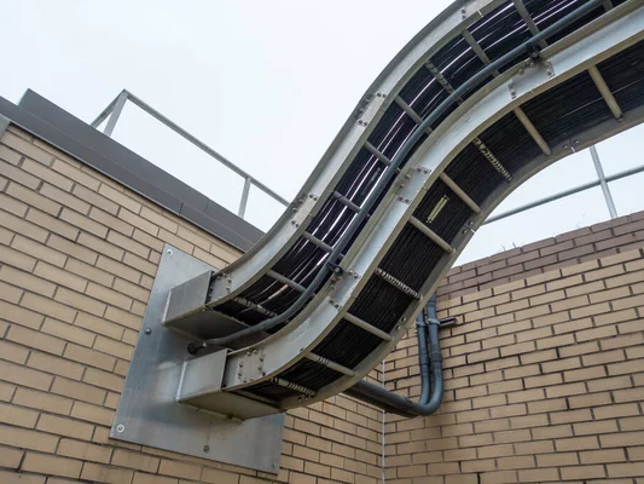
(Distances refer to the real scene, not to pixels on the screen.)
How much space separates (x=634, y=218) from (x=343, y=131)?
240 centimetres

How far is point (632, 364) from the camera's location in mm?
3326

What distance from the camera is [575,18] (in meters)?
2.26

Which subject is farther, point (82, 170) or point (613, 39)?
point (82, 170)

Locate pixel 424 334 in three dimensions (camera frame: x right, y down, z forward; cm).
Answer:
(88, 79, 440)

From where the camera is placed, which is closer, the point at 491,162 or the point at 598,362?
the point at 491,162

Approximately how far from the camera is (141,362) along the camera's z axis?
2955mm

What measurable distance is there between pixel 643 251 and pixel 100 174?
12.0ft

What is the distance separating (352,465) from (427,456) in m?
0.59

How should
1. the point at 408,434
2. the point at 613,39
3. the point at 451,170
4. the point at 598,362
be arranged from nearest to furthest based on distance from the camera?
the point at 613,39 → the point at 451,170 → the point at 598,362 → the point at 408,434

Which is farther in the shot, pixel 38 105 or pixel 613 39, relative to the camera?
pixel 38 105

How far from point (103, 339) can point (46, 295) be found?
0.37 meters

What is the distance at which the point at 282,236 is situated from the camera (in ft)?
9.54

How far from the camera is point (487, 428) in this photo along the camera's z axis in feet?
12.4

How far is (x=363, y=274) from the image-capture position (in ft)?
8.80

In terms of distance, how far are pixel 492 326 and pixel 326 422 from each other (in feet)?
4.99

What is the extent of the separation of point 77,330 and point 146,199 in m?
0.95

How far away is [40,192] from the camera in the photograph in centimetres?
282

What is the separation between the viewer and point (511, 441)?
3.62 metres

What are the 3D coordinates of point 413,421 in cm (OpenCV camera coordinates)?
(76, 148, 423)

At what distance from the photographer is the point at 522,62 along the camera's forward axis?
2.45 m

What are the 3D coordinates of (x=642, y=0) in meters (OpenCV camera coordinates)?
(1.33, -1.00, 2.11)

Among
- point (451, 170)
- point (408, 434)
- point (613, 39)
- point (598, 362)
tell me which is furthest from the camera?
point (408, 434)
